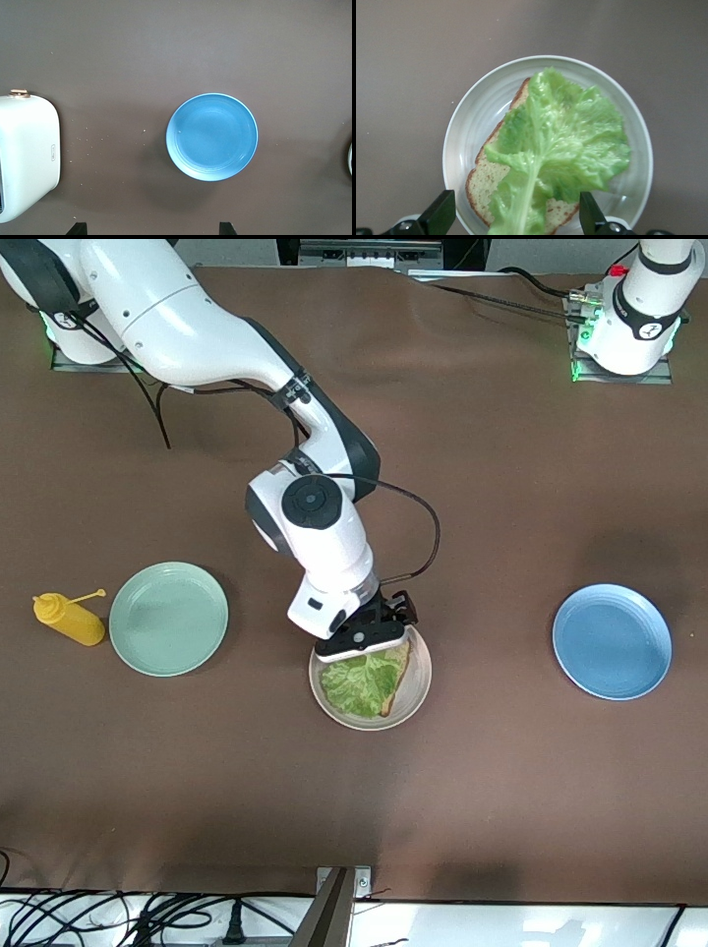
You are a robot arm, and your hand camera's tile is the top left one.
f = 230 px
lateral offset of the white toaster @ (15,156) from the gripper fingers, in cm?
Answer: Left: 25.2 cm.
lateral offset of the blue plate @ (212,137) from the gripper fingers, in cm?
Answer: Right: 11.1 cm.
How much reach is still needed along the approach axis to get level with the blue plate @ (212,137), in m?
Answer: ~0.350 m.
